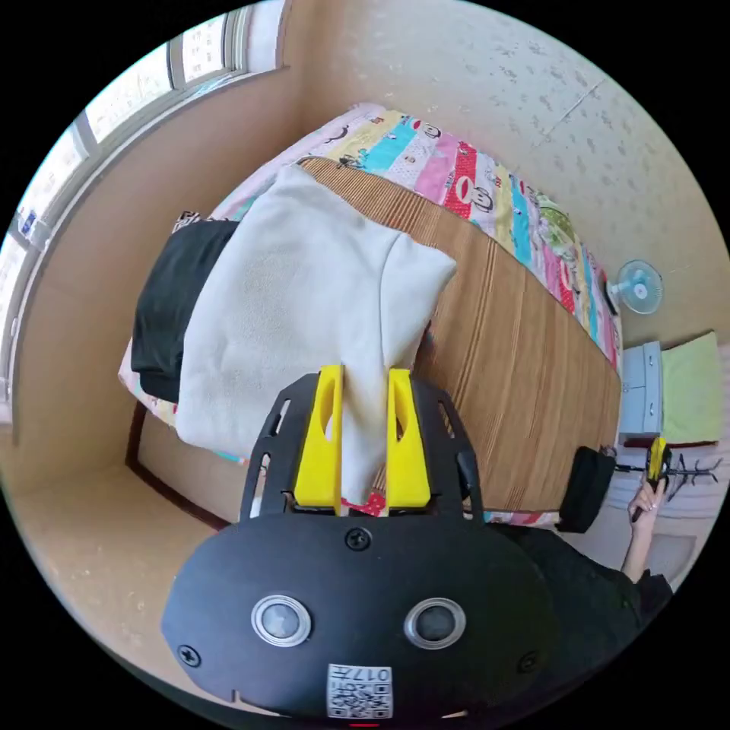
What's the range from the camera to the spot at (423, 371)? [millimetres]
The depth is 481 millimetres.

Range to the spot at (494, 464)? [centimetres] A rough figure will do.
About 51 centimetres from the camera.

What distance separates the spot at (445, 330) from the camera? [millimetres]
About 508 millimetres.

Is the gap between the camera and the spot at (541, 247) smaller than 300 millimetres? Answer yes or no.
No

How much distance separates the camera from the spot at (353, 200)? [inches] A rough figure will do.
Close to 20 inches.

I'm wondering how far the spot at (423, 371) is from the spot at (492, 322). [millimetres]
279 millimetres or so.

